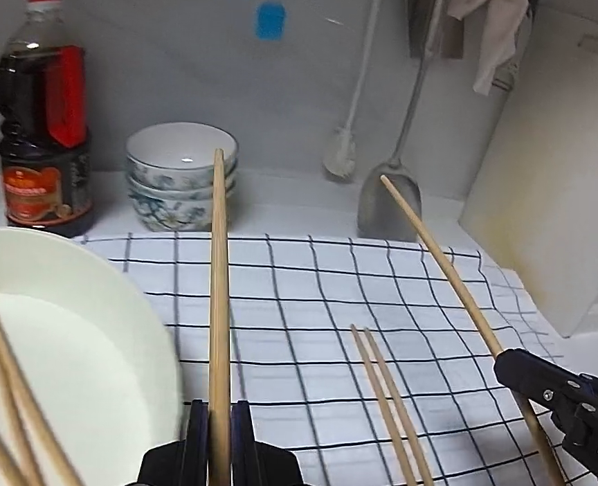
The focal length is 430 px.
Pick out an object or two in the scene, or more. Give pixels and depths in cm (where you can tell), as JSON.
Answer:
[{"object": "cloth", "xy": [493, 24], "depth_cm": 44.0}, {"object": "brush", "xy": [347, 149], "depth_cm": 54.4}, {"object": "chopstick", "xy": [219, 329], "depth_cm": 14.1}, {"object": "dark sauce bottle", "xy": [44, 121], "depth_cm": 33.2}, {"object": "metal spatula", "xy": [378, 210], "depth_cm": 50.7}, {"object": "white board", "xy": [579, 176]}]

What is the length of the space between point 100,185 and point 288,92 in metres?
0.254

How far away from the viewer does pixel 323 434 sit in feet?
0.915

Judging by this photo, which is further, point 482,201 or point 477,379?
point 482,201

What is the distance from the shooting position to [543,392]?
171 millimetres

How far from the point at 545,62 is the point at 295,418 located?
1.881ft

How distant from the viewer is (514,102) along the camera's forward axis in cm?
56.3

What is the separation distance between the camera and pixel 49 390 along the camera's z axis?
8.68 inches

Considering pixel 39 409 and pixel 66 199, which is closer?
pixel 39 409

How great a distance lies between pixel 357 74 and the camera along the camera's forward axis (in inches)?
19.90

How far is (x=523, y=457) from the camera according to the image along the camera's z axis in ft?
0.980

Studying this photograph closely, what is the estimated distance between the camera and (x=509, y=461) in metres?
0.293

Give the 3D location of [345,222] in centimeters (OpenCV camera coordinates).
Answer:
(6.3, -2.8, 57.2)

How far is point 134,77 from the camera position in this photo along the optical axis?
431 millimetres

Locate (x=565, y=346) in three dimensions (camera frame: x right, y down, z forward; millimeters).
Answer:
(354, 115, 464)

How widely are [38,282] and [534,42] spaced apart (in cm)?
68.4

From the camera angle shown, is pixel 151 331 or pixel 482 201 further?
pixel 482 201

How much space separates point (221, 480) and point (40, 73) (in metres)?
0.367
